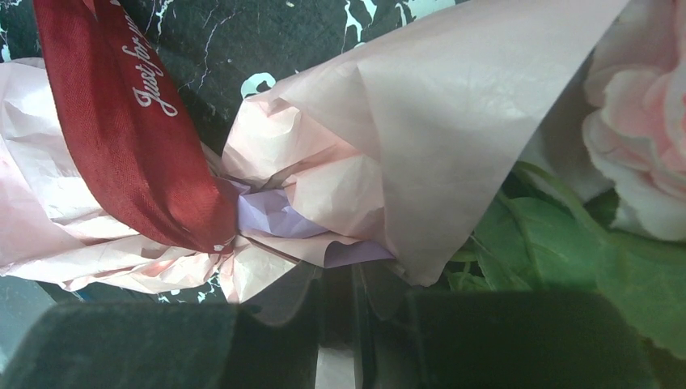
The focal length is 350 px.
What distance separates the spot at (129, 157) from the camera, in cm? 11.8 centimetres
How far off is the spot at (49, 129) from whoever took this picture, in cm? 15.5 centimetres
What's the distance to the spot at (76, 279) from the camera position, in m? 0.152 metres
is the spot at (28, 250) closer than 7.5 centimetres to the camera no
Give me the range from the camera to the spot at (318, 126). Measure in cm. 11.5 centimetres
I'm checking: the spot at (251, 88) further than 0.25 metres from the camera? no
